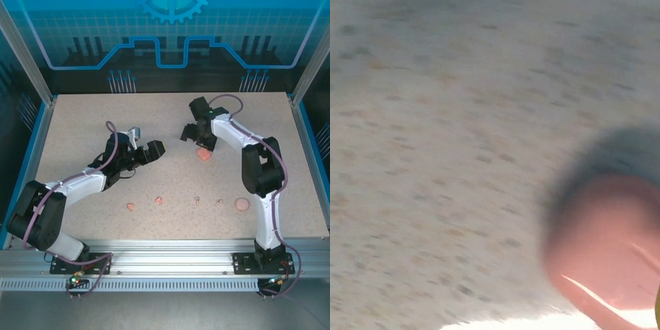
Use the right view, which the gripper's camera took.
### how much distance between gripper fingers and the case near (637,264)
46 millimeters.

